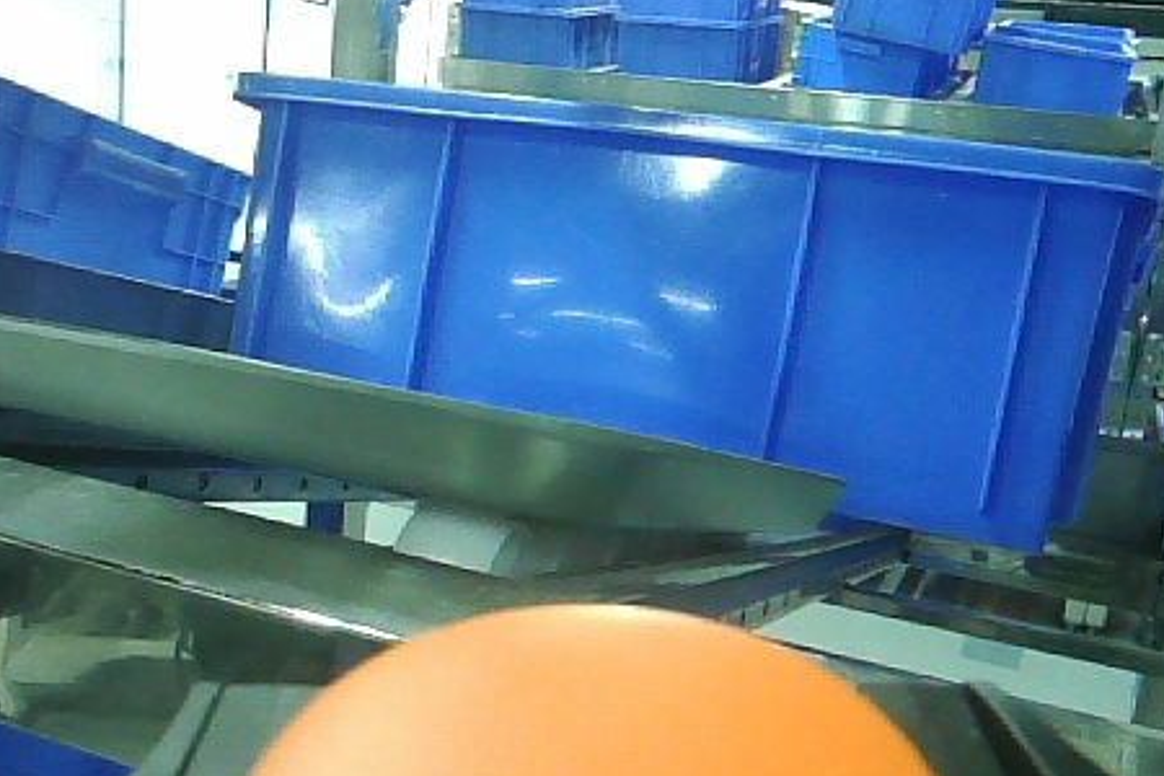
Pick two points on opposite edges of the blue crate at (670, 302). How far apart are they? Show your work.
Real span ≈ 43.6 cm
Edges: (250, 250), (1104, 357)
Apparent span = √((1104 - 250)² + (357 - 250)²) = 861 px
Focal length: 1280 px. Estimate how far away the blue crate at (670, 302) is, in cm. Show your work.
Depth = focal length × real span / apparent span = 1280 × 43.6 / 861 = 64.8 cm
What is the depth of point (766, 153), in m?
0.60
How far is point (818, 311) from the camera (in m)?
0.60
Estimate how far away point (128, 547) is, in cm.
25.1
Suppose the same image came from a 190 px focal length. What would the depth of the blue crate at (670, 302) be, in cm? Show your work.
Depth = focal length × real span / apparent span = 190 × 43.6 / 861 = 9.6 cm
